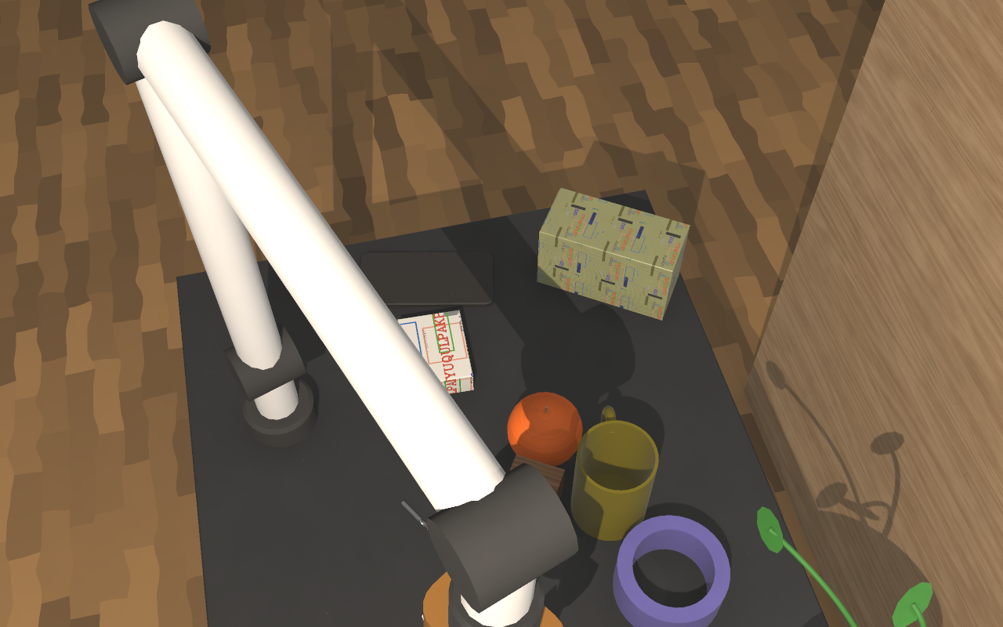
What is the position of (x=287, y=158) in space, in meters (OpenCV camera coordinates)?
(-0.430, -0.310, 2.175)

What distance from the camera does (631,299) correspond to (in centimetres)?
120.9

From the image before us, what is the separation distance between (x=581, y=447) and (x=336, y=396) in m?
0.297

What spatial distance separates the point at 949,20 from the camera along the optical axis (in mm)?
1074

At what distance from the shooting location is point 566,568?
1052 mm

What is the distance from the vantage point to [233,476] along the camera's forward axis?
3.635ft

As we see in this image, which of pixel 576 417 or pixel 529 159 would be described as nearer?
pixel 576 417

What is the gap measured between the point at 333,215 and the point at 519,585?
160.2 centimetres

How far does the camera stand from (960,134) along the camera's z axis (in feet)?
3.585

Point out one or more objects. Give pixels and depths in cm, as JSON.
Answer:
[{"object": "box", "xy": [443, 347], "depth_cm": 116.2}]

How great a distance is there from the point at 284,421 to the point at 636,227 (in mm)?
426

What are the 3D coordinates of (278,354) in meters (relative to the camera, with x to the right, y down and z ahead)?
(-0.211, 0.039, 1.029)

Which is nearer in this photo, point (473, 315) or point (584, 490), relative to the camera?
point (584, 490)

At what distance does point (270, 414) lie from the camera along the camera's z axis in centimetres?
109.7

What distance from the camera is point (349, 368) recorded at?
0.605 metres

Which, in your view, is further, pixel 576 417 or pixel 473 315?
pixel 473 315

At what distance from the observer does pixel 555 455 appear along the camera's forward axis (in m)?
1.071

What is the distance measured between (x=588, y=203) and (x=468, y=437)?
0.653 m
